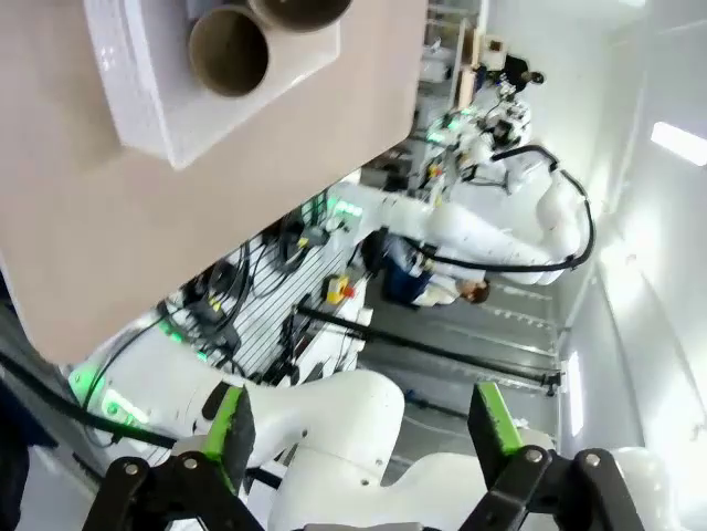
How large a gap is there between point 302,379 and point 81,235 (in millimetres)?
918

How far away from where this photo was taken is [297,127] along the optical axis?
1.793 ft

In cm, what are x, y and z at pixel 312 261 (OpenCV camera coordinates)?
(-11.5, -2.6, 111.3)

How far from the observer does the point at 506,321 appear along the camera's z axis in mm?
4550

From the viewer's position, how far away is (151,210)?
0.335 m

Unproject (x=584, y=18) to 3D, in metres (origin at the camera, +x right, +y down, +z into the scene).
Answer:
(2.777, -3.025, 3.521)

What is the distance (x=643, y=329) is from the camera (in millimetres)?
2744

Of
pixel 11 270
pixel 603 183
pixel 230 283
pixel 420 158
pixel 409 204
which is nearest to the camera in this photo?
pixel 11 270

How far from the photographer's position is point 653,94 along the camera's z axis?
3045mm

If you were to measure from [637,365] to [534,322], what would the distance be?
6.136 ft

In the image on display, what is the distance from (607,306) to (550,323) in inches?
42.61

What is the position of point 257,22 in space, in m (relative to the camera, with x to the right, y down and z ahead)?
(-0.078, -0.203, 0.277)

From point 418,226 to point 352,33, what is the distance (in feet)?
1.989

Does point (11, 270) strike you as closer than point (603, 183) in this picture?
Yes

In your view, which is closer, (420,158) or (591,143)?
(420,158)

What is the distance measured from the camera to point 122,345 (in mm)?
483

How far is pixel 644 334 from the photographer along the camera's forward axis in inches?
106.92

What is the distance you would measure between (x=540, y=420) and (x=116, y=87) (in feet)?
13.314

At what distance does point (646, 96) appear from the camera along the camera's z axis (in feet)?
10.437

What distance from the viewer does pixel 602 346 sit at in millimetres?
3363

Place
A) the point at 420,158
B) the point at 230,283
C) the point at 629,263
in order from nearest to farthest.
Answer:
the point at 230,283 < the point at 420,158 < the point at 629,263

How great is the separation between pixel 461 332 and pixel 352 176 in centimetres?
357.4

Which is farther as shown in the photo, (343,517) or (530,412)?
(530,412)
